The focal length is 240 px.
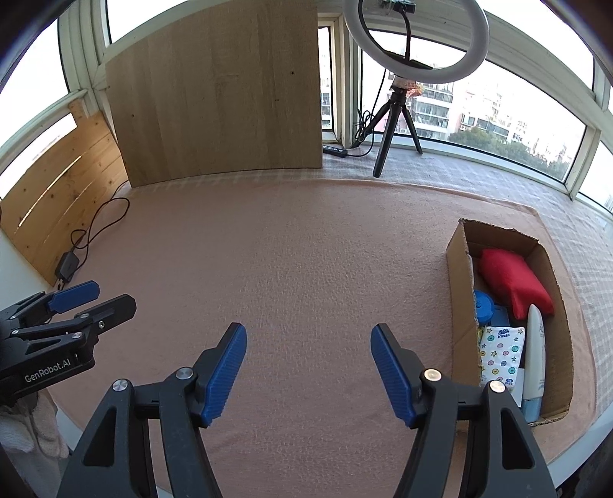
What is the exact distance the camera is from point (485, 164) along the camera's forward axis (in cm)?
49.4

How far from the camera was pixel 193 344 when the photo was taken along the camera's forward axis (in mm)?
256

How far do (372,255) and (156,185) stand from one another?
22.22 inches

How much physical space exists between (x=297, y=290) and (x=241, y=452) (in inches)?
8.11

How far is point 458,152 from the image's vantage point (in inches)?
19.79

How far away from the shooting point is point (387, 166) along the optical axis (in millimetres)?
471

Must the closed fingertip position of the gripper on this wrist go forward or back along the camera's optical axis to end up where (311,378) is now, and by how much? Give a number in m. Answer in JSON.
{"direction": "forward", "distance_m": 0.100}

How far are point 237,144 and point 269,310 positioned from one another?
0.37 metres

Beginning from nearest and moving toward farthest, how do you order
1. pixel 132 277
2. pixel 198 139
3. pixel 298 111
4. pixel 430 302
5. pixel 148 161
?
pixel 430 302, pixel 132 277, pixel 298 111, pixel 198 139, pixel 148 161

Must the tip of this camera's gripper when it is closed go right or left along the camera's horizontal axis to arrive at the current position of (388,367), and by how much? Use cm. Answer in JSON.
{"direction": "right", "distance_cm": 3.0}

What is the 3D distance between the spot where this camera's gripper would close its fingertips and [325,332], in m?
0.14

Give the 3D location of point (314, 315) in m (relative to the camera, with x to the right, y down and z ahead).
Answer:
(0.008, 0.059, 0.273)

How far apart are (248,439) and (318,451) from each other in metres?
0.07

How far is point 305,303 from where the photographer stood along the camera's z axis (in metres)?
0.28

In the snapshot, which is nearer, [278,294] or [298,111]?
[278,294]

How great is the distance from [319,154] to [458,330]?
0.41 meters

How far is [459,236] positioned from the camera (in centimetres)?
26.2

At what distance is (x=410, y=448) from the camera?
17.0 cm

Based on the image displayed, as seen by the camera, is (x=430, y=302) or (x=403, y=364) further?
(x=430, y=302)

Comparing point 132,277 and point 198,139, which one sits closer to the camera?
point 132,277

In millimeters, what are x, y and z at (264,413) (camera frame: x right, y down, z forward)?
(-45, 153, 207)

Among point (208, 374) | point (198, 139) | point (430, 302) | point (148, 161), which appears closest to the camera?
point (208, 374)

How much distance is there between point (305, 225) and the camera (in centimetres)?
36.4

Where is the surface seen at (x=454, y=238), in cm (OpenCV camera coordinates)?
(20.0, -3.7, 27.7)

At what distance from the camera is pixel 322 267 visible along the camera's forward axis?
0.31m

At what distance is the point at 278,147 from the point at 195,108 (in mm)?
215

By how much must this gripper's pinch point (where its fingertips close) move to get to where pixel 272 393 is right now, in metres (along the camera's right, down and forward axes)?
(-0.039, 0.098, 0.092)
